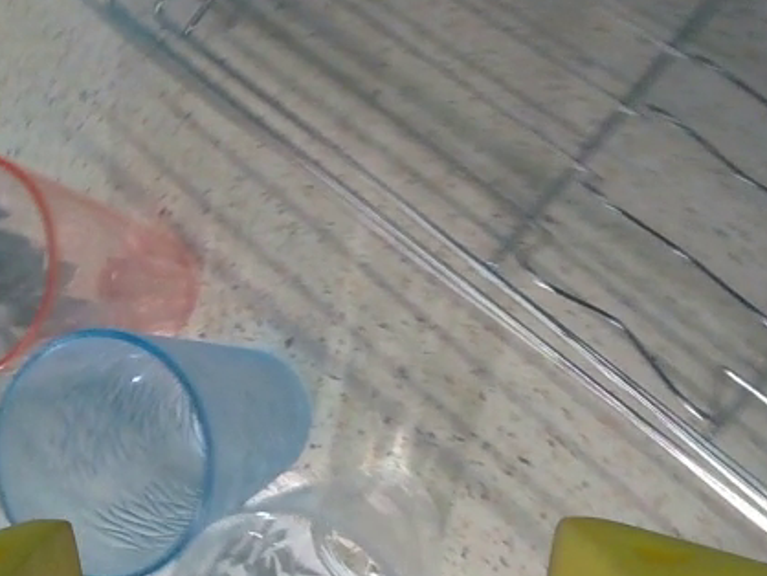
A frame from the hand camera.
Are both of these false from the camera's view: 'the light blue cup at pixel <144, 446> is left of the gripper' and 'the gripper is right of the light blue cup at pixel <144, 446>'?
no
Do you disagree or agree: the gripper isn't to the left of the light blue cup at pixel <144, 446> in the wrist camera image.
agree
